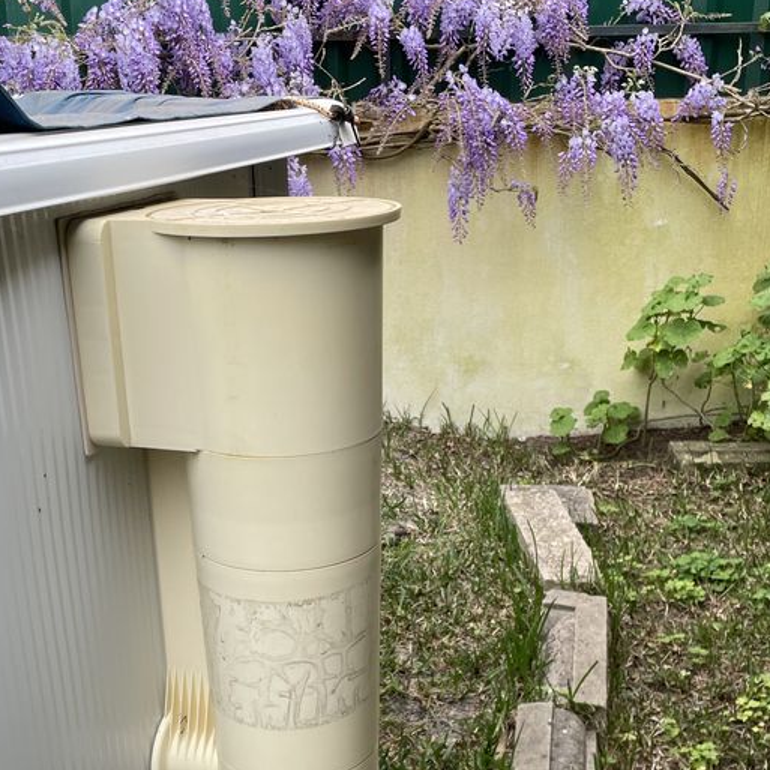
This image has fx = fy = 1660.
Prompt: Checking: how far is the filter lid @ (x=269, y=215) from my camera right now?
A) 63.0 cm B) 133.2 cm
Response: B)

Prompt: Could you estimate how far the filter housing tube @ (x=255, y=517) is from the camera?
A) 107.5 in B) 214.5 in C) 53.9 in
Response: C)

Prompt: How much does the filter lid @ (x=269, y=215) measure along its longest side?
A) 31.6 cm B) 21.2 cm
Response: B)

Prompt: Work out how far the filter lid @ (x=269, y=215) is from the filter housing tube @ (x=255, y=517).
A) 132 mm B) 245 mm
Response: B)

